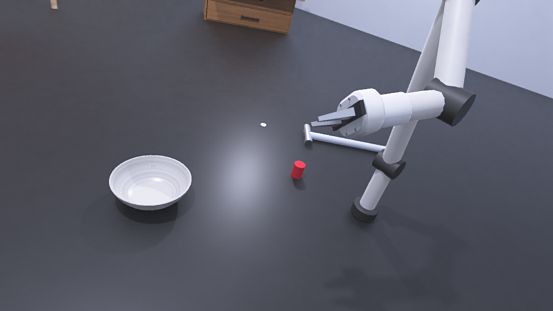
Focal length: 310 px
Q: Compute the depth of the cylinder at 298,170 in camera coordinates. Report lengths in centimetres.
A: approximately 91.2 centimetres
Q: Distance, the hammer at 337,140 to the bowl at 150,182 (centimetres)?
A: approximately 65.4 centimetres
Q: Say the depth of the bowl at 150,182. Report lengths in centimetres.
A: approximately 78.1 centimetres
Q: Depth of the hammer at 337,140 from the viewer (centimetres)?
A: approximately 113.5 centimetres
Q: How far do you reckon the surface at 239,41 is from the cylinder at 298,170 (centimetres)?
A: approximately 129.9 centimetres
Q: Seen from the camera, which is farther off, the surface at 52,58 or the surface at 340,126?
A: the surface at 52,58
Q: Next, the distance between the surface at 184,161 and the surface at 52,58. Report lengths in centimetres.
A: approximately 79.1 centimetres
